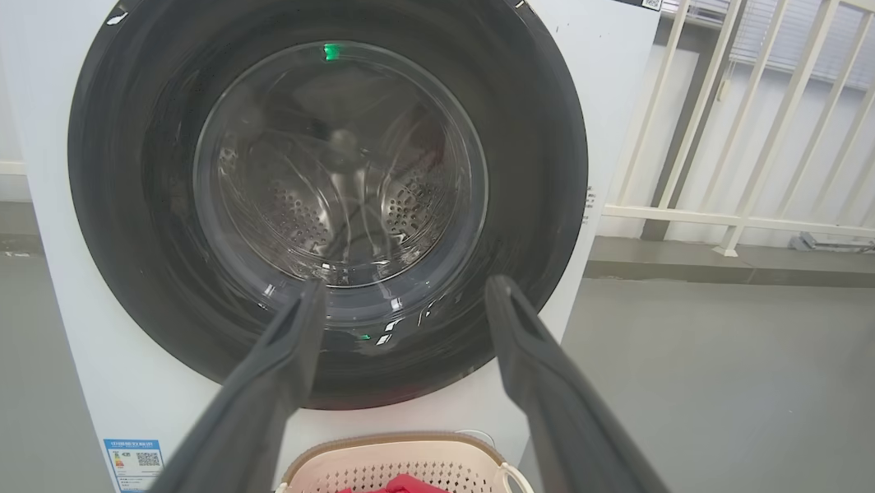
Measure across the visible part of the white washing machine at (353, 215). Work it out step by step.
Real span: about 59.5 cm
Edge pixels: (37, 215), (598, 215)
Apparent span = 598 - 37 = 561 px
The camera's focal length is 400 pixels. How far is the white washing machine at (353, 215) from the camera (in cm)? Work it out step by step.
Depth = focal length * real span / apparent span = 400 * 59.5 / 561 = 42.4 cm
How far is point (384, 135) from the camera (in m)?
0.423
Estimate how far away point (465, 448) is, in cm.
56.4
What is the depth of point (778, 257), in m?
1.691
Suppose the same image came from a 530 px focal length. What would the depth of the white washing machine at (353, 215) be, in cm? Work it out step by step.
Depth = focal length * real span / apparent span = 530 * 59.5 / 561 = 56.2 cm
